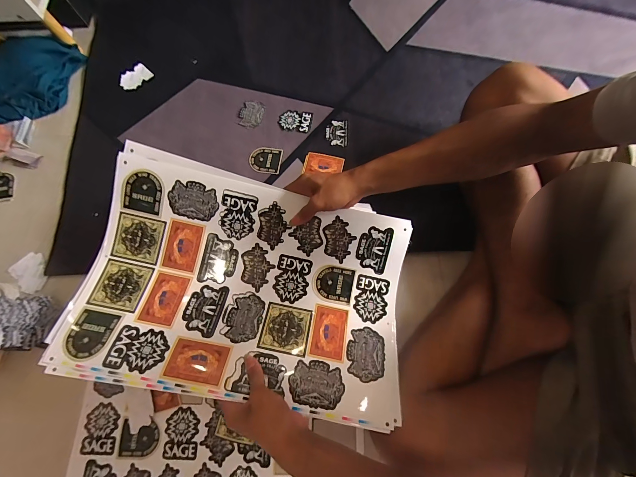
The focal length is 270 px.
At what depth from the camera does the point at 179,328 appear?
40.7 cm

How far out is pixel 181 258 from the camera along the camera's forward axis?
449 millimetres

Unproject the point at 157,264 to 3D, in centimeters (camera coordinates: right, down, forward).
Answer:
(-25.9, 4.2, 44.3)

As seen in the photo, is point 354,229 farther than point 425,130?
No

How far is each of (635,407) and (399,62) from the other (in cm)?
71.6

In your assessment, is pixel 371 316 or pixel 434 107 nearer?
pixel 371 316

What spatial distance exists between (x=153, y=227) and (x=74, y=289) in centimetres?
23.3

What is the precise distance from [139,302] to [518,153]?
57.2 centimetres

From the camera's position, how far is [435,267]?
51.8 cm

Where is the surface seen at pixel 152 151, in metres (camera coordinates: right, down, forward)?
(-0.256, -0.134, 0.426)

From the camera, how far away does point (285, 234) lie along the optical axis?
0.455 metres

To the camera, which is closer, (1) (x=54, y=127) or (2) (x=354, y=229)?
(2) (x=354, y=229)

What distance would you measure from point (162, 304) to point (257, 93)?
0.494m

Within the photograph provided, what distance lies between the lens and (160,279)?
0.439m

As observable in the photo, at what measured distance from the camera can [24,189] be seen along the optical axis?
0.577 m

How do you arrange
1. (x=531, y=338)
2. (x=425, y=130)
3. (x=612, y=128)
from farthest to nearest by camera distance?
(x=425, y=130), (x=531, y=338), (x=612, y=128)

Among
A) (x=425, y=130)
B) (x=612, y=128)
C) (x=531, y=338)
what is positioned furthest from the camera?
(x=425, y=130)

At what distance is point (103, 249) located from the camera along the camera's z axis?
437mm

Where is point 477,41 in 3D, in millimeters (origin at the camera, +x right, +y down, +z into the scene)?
(380, -471, 656)

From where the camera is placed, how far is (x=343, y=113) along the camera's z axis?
605 mm

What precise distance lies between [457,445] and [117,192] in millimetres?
605

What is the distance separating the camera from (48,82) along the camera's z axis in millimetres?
622

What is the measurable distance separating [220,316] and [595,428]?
508mm
